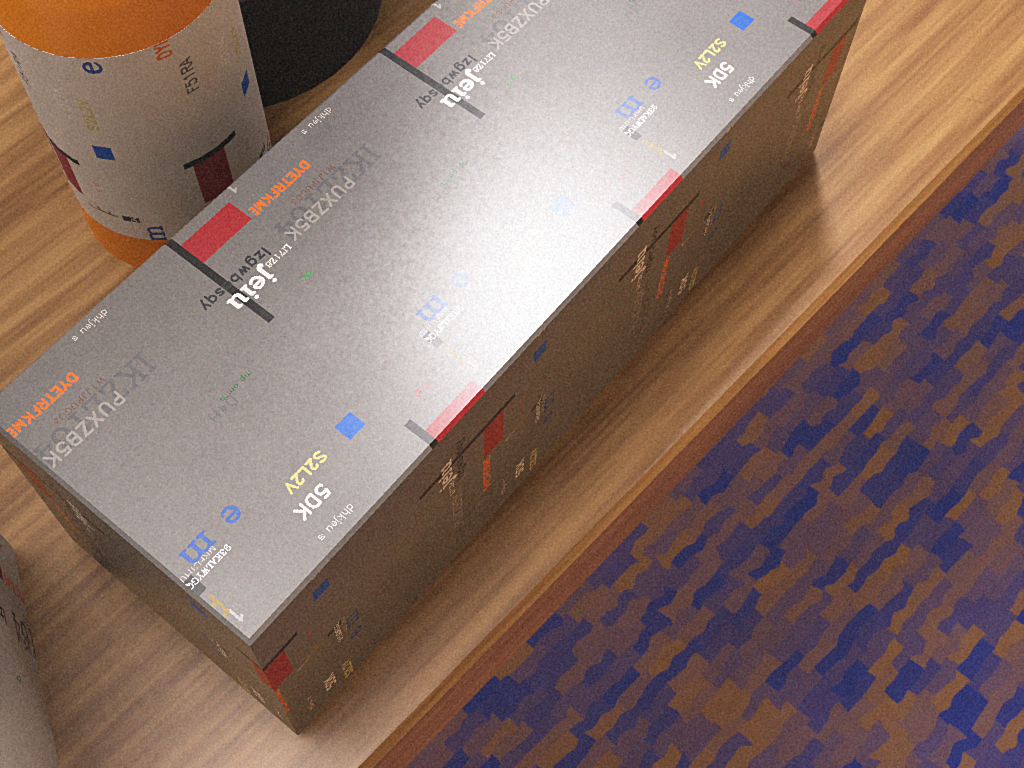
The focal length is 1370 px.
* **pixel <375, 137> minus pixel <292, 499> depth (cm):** 3.7
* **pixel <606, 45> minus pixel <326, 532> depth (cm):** 5.2
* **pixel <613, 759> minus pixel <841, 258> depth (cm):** 60.1
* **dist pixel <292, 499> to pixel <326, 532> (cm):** 0.9
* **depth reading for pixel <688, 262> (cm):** 32.4
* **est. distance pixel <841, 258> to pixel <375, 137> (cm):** 13.2
